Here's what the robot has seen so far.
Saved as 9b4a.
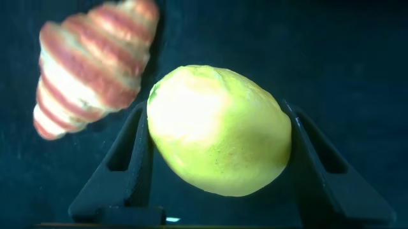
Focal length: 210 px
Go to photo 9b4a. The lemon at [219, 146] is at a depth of nine centimetres.
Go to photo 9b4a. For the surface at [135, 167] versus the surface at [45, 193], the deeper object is the surface at [45, 193].
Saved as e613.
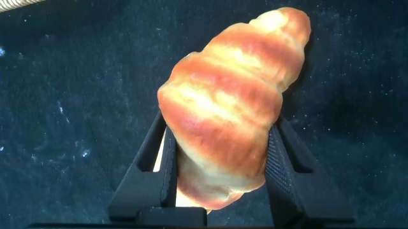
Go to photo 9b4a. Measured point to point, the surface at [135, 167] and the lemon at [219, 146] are three centimetres apart.
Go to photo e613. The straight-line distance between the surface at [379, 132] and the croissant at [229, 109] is ten centimetres.
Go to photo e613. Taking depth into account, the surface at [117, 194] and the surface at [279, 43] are nine centimetres apart.
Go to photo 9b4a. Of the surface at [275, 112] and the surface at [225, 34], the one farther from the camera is the surface at [225, 34].
